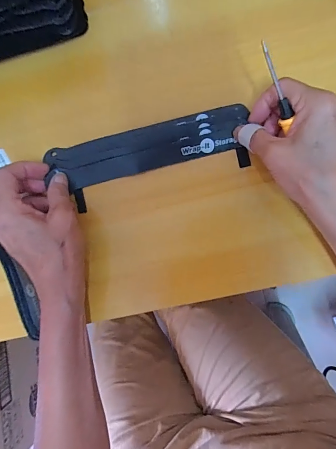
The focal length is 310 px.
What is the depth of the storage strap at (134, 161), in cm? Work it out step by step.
Opposite edges: (46, 186), (235, 140)
Real span ≈ 18.6 cm
Apparent span = √((235 - 46)² + (186 - 140)²) = 195 px
Depth = focal length · real span / apparent span = 310 · 18.6 / 195 = 29.6 cm
